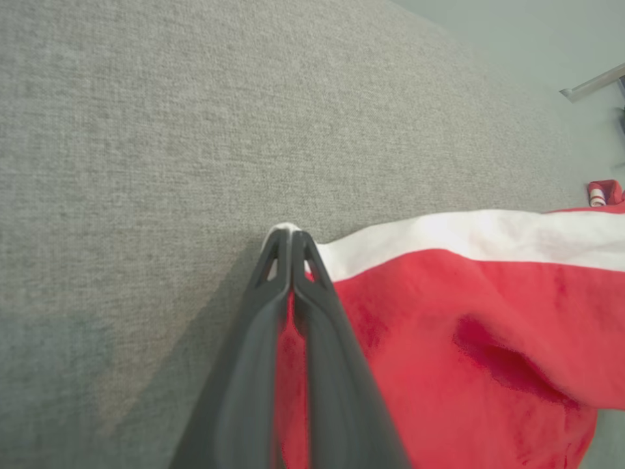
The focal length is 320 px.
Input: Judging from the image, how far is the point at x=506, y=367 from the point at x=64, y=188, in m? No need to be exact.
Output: 0.19
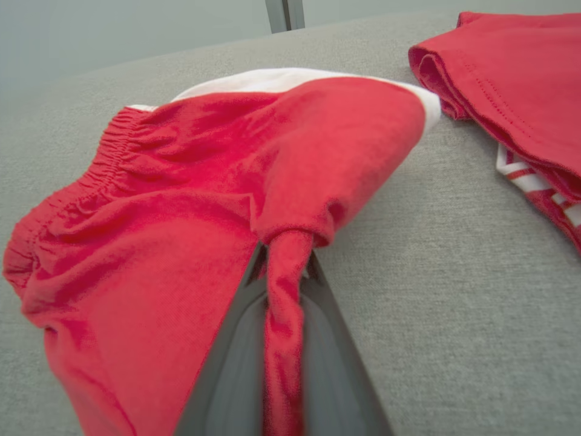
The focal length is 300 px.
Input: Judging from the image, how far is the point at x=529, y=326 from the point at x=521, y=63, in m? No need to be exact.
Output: 0.15
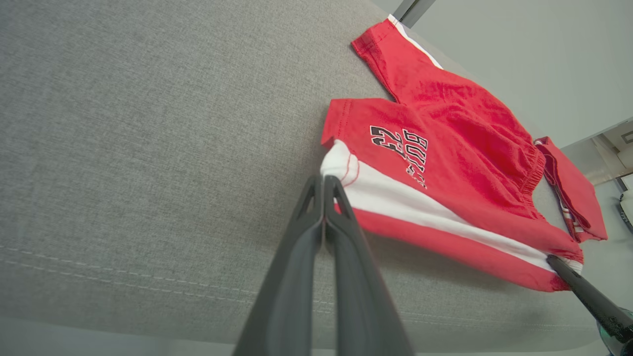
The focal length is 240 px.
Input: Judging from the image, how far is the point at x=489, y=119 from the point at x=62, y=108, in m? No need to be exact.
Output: 0.45
